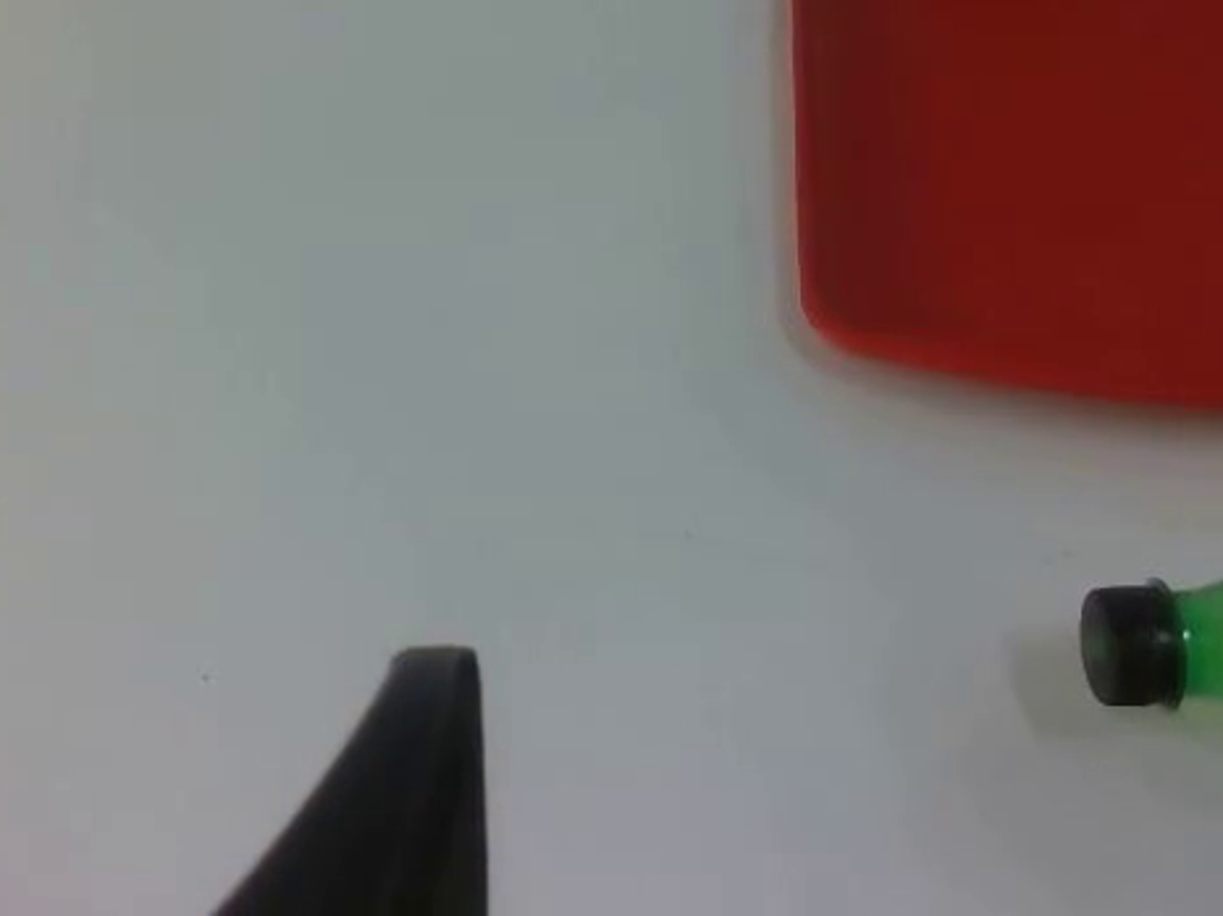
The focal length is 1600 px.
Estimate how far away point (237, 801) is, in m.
0.42
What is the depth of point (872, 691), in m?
0.43
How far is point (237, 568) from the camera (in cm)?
46.0
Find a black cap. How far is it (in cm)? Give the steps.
Pixel: (1132, 628)
Endpoints: (1133, 586), (1133, 704)
Apparent size = 704 - 586 = 118 px
Physical size ≈ 2.9 cm
Depth = focal length * physical size / apparent size = 1600 * 2.9 / 118 = 39.3 cm
